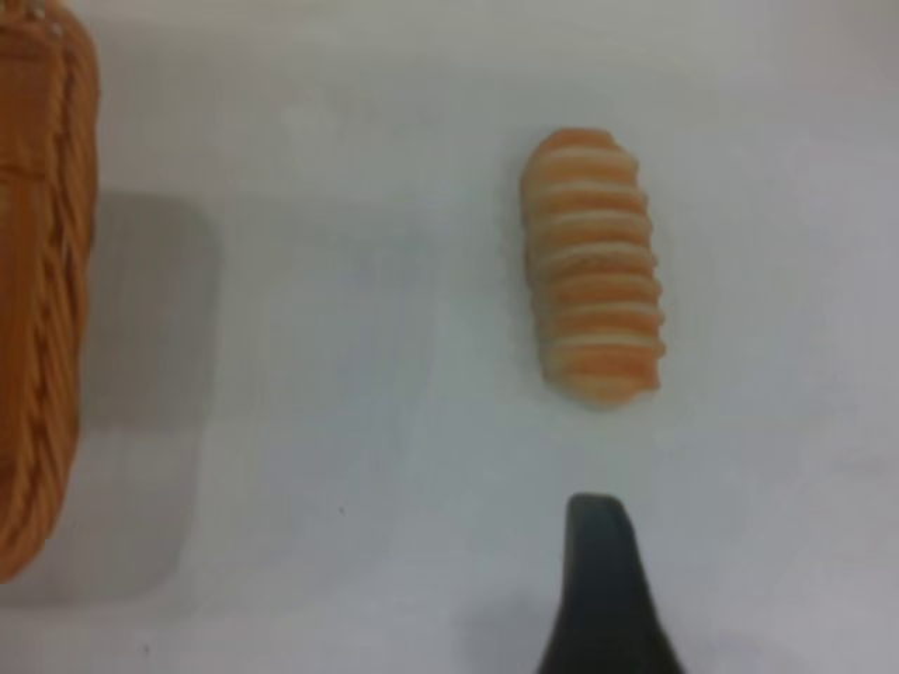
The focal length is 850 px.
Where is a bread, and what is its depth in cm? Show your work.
Position in the image: (593, 260)
Edges: (570, 129), (612, 405)
Span in the image = √((612 − 570)² + (405 − 129)²) = 279 px
True span ≈ 14.6 cm
Distance = focal length × true span / span in the image = 850 × 14.6 / 279 = 44.5 cm
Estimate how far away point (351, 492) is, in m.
0.409
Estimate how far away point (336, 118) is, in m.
0.478
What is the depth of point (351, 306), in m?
0.440
